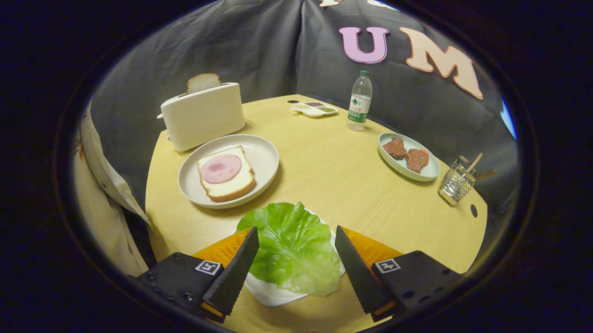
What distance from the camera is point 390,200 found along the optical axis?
0.829 ft

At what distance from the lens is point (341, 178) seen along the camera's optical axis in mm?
291

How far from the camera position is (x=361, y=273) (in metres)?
0.069

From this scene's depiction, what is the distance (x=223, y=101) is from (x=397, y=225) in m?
0.487

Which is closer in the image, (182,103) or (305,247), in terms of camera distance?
(305,247)

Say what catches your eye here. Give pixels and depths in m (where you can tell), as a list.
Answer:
- small white tray (273, 293)
- bottle (360, 101): 0.373 m
- table (343, 180): 0.287 m
- greens (292, 245): 0.169 m
- bread (233, 188): 0.229 m
- small condiment tray (315, 109): 0.532 m

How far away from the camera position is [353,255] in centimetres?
9.0

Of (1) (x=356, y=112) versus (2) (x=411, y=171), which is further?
(1) (x=356, y=112)

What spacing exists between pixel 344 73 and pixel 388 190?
2.319 ft

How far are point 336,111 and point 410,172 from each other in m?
0.387

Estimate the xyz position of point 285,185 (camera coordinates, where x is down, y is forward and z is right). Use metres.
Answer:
(0.027, 0.272, -0.027)

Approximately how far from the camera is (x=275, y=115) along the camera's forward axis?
0.517 meters

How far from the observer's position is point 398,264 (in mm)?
60

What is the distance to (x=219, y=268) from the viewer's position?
2.44 inches

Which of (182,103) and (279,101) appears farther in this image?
(279,101)

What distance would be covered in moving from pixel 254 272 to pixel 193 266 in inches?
4.35

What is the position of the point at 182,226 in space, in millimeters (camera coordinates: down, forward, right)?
(107, 185, -203)

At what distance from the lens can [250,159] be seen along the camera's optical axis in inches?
12.02
